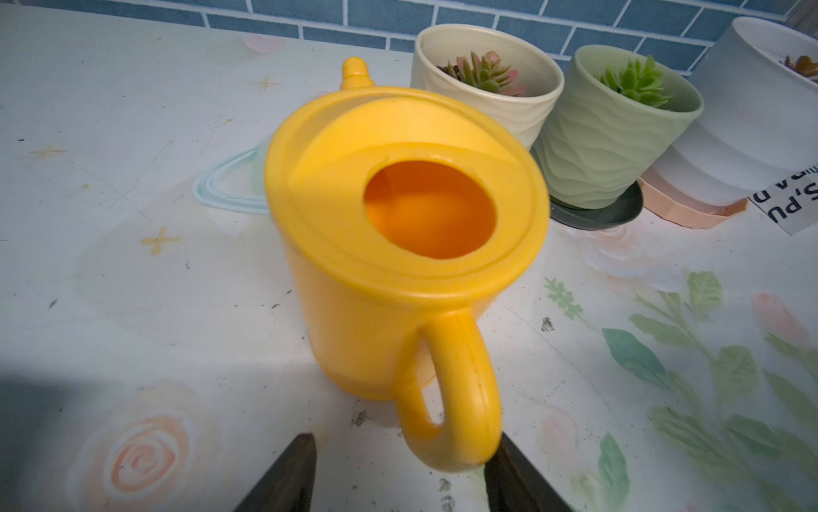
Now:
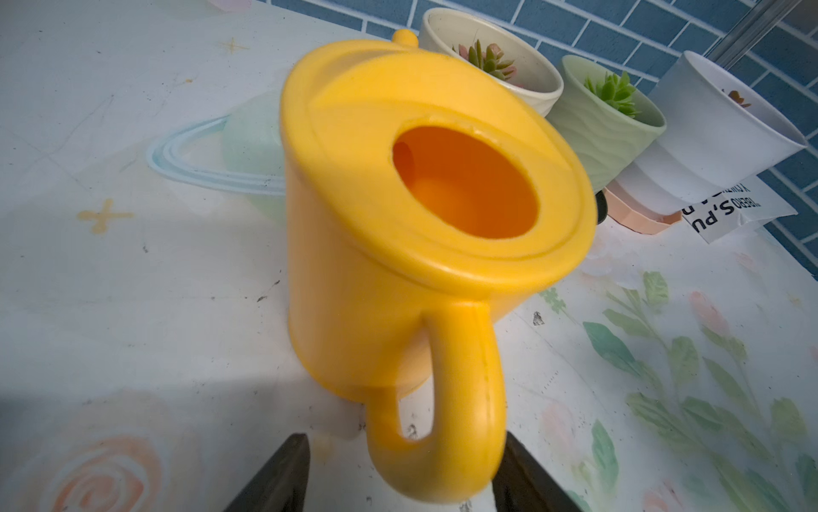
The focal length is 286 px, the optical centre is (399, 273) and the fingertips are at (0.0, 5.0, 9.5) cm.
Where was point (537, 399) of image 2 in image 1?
[537, 407]
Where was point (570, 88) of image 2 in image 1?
[582, 84]
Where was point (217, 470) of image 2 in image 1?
[230, 449]
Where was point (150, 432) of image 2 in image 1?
[182, 414]
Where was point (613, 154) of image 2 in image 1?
[636, 147]
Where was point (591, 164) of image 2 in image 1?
[612, 159]
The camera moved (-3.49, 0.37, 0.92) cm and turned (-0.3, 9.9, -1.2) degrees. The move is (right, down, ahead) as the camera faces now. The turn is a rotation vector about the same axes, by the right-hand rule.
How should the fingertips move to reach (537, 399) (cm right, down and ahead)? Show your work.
Same point in image 1: (537, 407)
Lens distortion: small
With the camera's turn undone = (537, 407) rotated by (0.3, -9.9, 1.2) degrees = (477, 399)
Shift in x = 477 − 537 = -60 px
Pixels from centre = 477 − 399 = 78 px
Depth = (focal length × move right − pixels from centre × move ahead) / shift = (286 × (-3.49) − 78 × 0.92) / (-60) = (-998.14 − 71.76) / (-60) = -1069.9 / (-60) = 17.8 cm
Right of the camera ≈ 8.6 cm
Down from the camera ≈ 7.3 cm
From the fingertips = (right, down, depth) − fingertips = (8.6, 7.3, 17.8) − (0.0, 5.0, 9.5) = (8.6, 2.3, 8.3) cm
Is that point where the fingertips would close? no
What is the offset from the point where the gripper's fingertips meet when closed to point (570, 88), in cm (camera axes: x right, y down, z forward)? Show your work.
Same point in image 1: (582, 84)
Lens distortion: small
With the camera's turn undone = (582, 84) rotated by (0.3, -9.9, 1.2) degrees = (523, 102)
Shift in x = 523 − 570 = -47 px
Pixels from centre = 523 − 399 = 124 px
Depth = (focal length × move right − pixels from centre × move ahead) / shift = (286 × (-3.49) − 124 × 0.92) / (-47) = (-998.14 − 114.08) / (-47) = -1112.22 / (-47) = 23.7 cm
Right of the camera ≈ 14.2 cm
Down from the camera ≈ -14.4 cm
From the fingertips = (right, down, depth) − fingertips = (14.2, -14.4, 23.7) − (0.0, 5.0, 9.5) = (14.2, -19.4, 14.2) cm
Is that point where the fingertips would close? no
